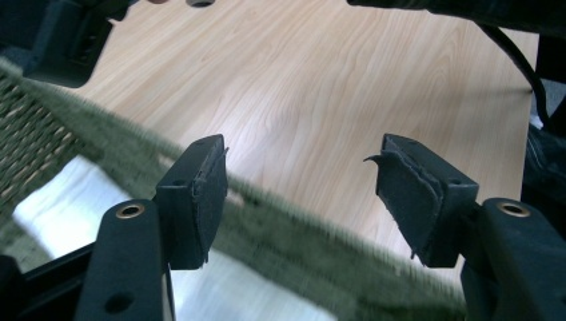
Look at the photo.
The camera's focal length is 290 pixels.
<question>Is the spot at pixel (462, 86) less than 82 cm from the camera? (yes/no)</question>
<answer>Yes</answer>
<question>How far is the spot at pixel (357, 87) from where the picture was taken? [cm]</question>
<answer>38.6 cm or so.</answer>
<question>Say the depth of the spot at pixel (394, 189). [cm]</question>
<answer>About 10.1 cm from the camera.</answer>
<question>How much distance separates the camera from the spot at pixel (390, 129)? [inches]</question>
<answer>Looks like 13.8 in.</answer>
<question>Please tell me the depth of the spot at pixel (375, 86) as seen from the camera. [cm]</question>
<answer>Roughly 38.9 cm from the viewpoint.</answer>
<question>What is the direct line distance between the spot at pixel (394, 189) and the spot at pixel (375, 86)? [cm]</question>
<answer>I get 32.0 cm.</answer>
